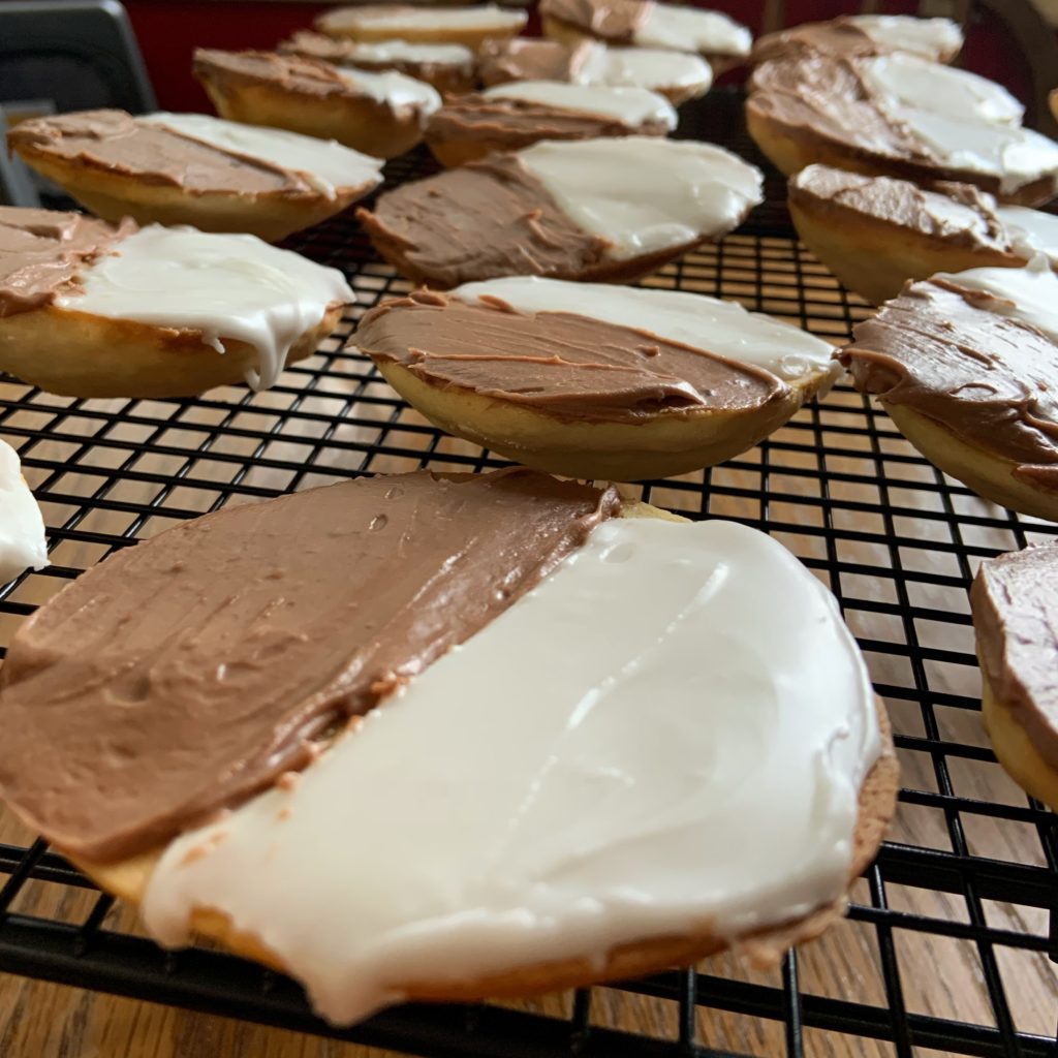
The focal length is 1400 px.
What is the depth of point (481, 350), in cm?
22.1
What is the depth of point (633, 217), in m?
0.285
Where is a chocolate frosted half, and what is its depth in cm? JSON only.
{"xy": [558, 362], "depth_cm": 21.7}
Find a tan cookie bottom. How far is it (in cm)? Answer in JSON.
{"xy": [624, 954], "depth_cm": 14.3}
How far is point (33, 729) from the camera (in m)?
0.160
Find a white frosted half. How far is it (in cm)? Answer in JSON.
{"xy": [561, 779], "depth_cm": 15.1}
